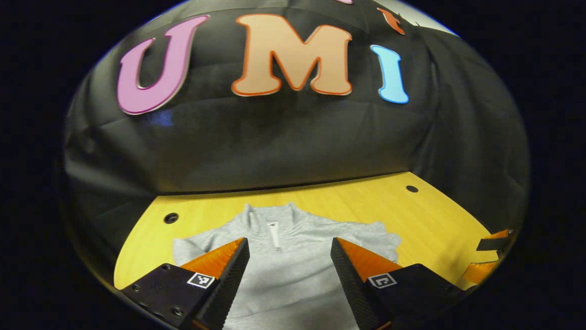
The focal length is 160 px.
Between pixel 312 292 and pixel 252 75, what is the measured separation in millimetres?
523

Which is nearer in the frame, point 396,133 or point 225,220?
point 225,220

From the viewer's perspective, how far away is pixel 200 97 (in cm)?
31.1

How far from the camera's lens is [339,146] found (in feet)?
1.557

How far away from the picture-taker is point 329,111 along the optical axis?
1.382 feet

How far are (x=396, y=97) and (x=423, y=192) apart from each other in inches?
16.77

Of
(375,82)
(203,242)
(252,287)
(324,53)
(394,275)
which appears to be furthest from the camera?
(375,82)

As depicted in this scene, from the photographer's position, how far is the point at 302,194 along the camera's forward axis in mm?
503

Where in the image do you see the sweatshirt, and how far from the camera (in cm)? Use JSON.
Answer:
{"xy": [286, 251], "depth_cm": 28.2}

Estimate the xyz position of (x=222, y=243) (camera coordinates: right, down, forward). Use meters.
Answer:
(-0.153, 0.190, 0.282)

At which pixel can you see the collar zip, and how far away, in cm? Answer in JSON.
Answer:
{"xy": [274, 234], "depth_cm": 32.6}

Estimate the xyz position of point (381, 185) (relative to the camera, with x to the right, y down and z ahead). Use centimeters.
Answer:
(33.9, 8.3, 54.2)

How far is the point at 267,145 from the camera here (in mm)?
433

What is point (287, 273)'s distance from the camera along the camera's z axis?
224mm

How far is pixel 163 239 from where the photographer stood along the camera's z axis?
0.884 ft

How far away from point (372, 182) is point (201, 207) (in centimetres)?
61.3

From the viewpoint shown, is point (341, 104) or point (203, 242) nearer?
point (203, 242)

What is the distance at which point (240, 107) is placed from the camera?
35.9cm

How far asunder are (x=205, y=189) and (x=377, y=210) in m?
0.536
